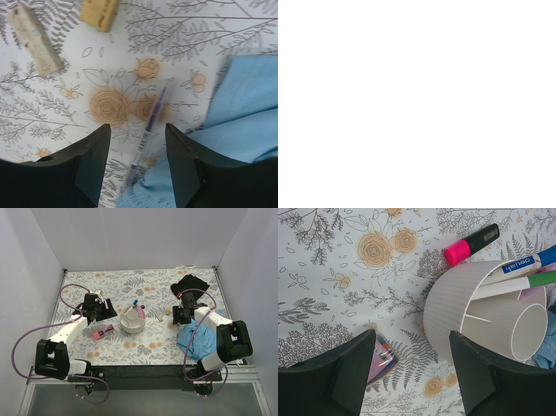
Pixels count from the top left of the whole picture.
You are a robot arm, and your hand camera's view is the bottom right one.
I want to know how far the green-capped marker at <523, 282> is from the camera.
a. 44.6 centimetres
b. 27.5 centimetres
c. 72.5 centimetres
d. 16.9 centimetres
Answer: d
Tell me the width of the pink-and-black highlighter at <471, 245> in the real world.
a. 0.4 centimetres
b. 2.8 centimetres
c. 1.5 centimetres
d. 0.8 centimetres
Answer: b
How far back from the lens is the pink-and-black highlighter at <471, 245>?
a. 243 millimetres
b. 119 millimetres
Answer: a
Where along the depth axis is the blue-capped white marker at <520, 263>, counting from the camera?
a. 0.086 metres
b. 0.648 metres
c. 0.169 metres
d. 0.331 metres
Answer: c
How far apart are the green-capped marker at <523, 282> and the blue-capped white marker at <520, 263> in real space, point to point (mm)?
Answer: 19 millimetres
